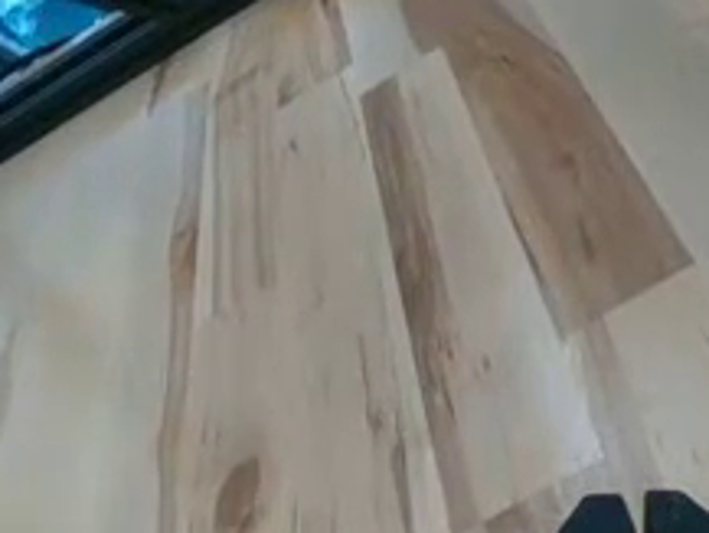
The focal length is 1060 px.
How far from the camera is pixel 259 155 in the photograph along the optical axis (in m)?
0.516

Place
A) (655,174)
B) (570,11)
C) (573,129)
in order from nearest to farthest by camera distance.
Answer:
(655,174) → (573,129) → (570,11)

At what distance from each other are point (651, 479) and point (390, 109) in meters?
0.266

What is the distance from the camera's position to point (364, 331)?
35.6cm

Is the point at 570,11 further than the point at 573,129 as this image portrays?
Yes

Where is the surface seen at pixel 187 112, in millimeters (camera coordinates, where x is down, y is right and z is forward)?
(-84, -89, 620)

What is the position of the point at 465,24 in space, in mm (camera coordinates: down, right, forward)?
(-110, 53, 495)

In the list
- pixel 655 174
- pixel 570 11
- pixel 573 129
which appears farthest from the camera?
pixel 570 11

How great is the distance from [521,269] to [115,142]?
1.235 ft

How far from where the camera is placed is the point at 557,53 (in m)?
0.424

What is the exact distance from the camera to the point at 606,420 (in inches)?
10.33

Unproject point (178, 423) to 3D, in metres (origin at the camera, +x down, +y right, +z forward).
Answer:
(0.055, -0.060, 0.381)

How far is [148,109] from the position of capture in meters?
0.657

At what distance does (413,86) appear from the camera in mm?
476

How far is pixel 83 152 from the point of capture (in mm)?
669

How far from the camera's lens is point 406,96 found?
474mm

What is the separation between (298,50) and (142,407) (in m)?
0.255

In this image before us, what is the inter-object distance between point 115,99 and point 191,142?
0.491ft

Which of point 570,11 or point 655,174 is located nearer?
point 655,174

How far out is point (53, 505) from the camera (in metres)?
0.389

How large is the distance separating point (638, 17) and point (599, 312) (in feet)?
0.536

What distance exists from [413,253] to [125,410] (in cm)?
12.4
